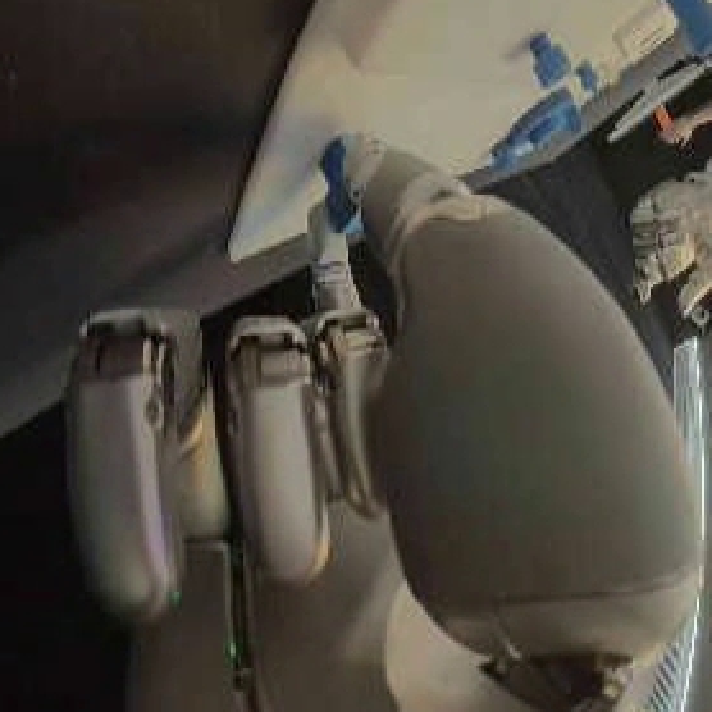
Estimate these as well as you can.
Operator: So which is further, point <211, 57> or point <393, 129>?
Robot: Point <393, 129> is further.
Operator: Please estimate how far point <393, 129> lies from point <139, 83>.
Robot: approx 106 mm
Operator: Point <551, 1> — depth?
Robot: Estimated at 72 mm.
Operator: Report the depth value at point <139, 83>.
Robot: About 61 mm.
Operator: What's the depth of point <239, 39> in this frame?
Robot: Roughly 66 mm from the viewpoint.
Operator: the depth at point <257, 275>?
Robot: Looks like 230 mm.
